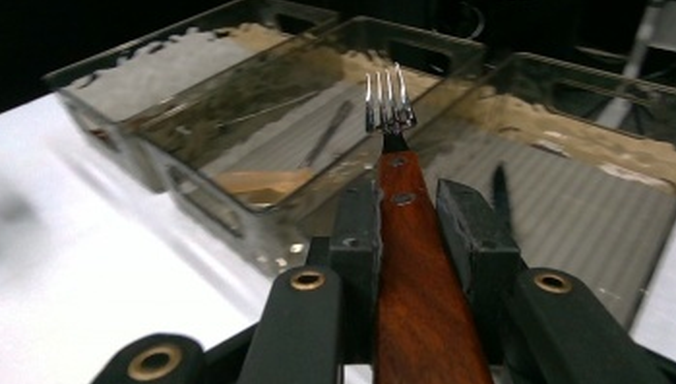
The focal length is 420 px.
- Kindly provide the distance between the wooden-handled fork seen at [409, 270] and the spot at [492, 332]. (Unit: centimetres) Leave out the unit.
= 1.9
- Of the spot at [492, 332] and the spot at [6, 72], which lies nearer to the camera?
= spot at [492, 332]
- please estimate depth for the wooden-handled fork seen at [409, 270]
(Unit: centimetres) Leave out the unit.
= 8.5
